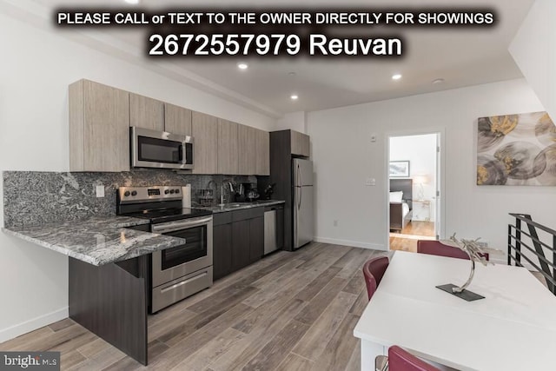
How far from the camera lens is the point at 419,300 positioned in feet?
4.23

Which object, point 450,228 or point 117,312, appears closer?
point 117,312

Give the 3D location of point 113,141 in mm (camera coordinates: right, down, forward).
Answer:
(-1583, -426, 2498)

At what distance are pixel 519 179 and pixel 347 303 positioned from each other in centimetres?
315

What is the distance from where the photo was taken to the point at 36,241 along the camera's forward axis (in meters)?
1.74

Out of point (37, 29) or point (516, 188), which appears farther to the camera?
point (516, 188)

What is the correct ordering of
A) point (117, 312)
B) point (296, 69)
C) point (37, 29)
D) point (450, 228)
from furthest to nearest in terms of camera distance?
point (450, 228), point (296, 69), point (37, 29), point (117, 312)

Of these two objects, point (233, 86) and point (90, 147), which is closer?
point (90, 147)

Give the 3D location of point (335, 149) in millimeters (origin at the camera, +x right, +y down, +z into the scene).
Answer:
(1146, -724, 5152)

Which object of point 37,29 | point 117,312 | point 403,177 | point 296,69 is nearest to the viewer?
point 117,312

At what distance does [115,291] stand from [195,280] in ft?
3.25

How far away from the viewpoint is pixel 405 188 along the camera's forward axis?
25.8ft

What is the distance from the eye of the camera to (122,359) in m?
1.88

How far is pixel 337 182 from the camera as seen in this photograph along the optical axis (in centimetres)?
514

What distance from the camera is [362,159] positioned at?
4.87 m

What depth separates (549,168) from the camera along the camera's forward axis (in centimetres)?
351

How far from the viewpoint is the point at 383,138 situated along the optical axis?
15.4ft

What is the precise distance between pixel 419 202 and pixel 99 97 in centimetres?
805

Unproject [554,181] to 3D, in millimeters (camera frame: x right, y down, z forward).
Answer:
(3710, -58, 3482)

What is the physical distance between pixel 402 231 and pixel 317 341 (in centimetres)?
507

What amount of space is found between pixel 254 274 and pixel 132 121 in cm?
235

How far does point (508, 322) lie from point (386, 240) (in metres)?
3.75

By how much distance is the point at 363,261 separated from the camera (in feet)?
13.4
